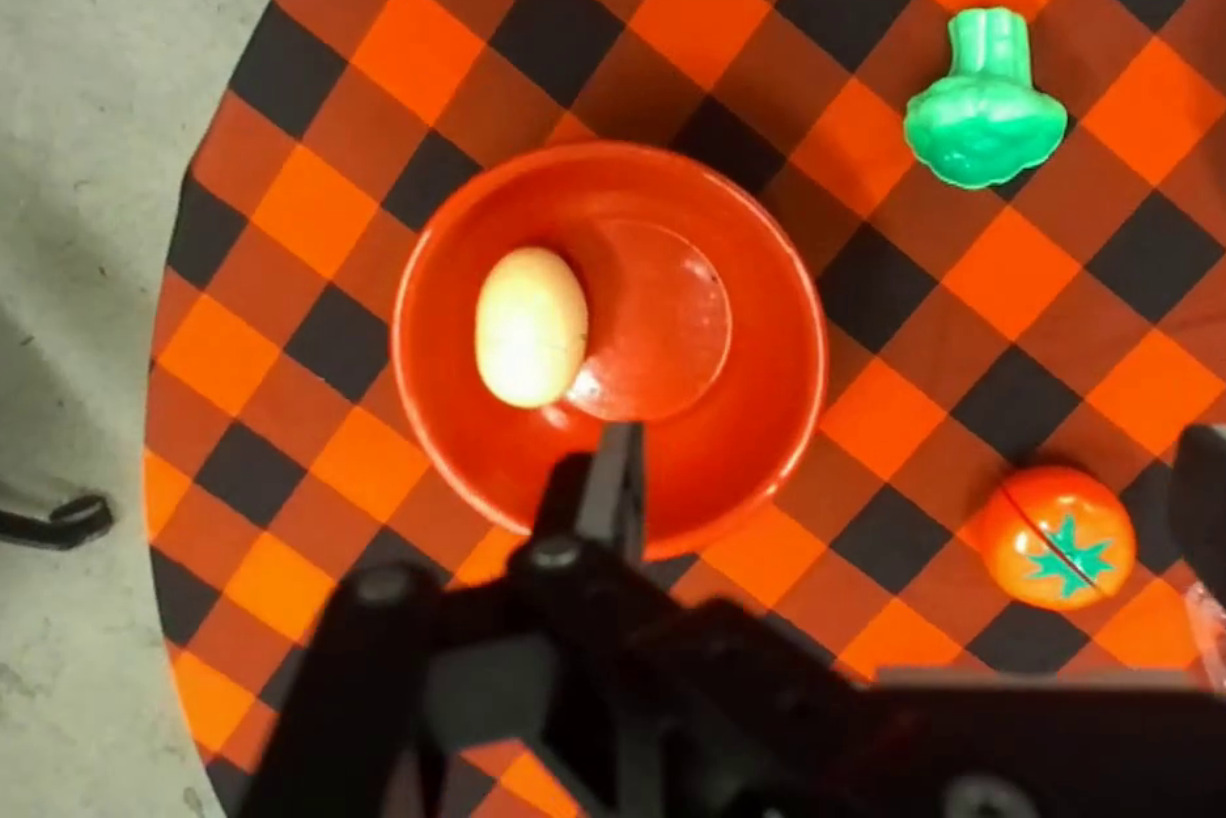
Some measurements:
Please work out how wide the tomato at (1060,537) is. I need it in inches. Just about 2.3 in.
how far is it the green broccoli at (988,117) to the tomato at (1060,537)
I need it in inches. They're about 6.4 in apart.
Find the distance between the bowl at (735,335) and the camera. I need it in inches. Roughly 15.6 in from the viewpoint.
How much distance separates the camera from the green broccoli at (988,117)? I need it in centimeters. Roughly 32.2 cm.
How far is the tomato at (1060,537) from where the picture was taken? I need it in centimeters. 36.8 cm from the camera.
